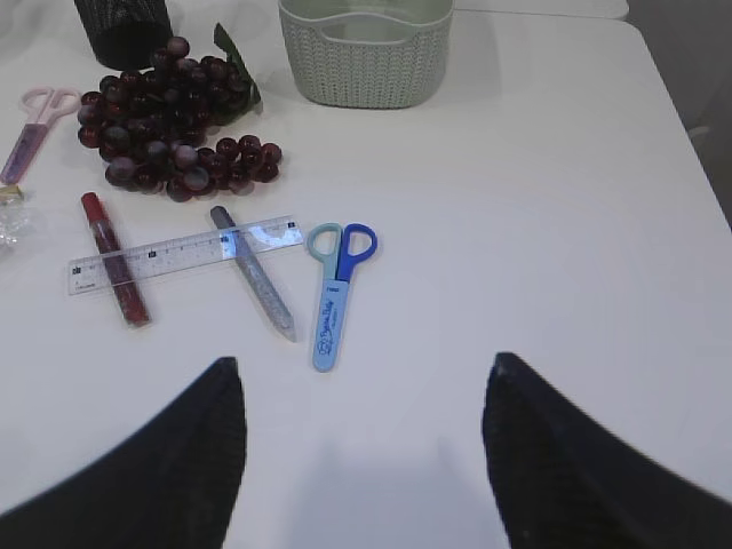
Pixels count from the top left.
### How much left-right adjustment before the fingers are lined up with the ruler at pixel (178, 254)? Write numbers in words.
Left: thirteen centimetres

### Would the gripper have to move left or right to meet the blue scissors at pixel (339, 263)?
Left

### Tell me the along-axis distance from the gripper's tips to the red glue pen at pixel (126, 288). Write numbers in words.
Twenty-four centimetres

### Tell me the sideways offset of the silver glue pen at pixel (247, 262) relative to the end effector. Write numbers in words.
Left: eight centimetres

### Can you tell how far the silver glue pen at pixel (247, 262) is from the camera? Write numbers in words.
Forty centimetres

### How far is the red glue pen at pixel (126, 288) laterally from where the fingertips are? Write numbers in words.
Left: sixteen centimetres

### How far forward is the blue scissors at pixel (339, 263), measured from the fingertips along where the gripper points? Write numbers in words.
Twenty-seven centimetres

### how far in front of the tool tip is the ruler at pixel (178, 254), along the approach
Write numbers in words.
Twenty-seven centimetres

